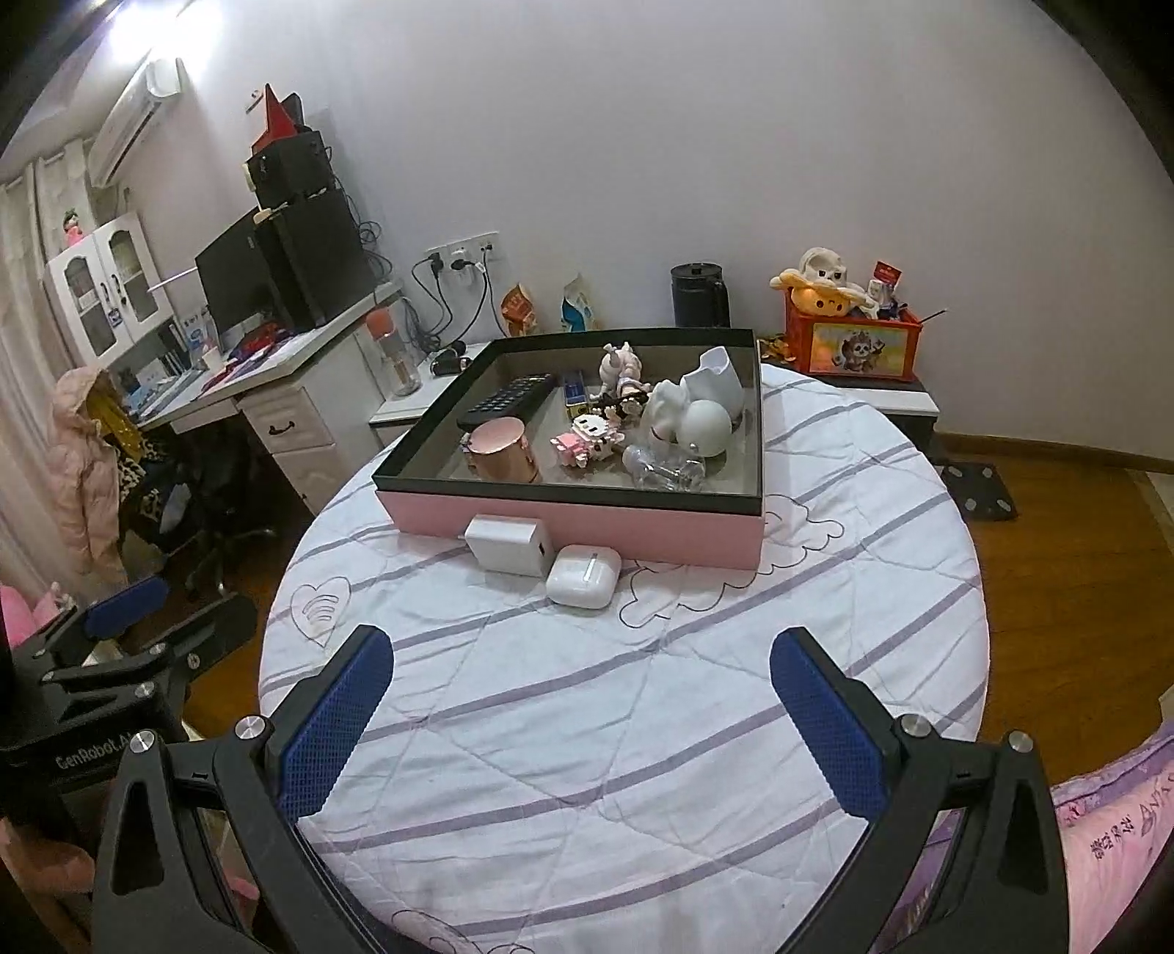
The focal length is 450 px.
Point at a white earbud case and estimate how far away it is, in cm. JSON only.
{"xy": [584, 577], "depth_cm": 27.2}
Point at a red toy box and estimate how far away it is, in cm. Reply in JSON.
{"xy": [852, 338], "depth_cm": 86.3}
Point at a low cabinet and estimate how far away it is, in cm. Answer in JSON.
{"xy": [900, 400], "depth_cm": 84.0}
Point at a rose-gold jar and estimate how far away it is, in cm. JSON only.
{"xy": [503, 448], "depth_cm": 32.1}
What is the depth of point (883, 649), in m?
0.202
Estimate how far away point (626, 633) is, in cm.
25.6
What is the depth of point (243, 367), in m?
1.033
